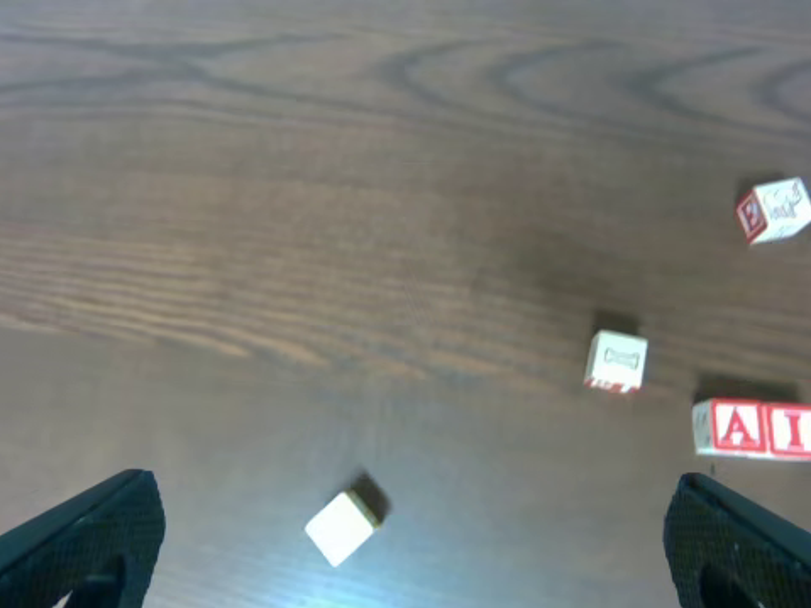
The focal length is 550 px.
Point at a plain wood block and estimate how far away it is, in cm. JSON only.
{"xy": [617, 349], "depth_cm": 33.9}
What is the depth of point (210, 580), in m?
0.360
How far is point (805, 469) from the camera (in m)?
0.334
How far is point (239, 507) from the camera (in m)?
0.370
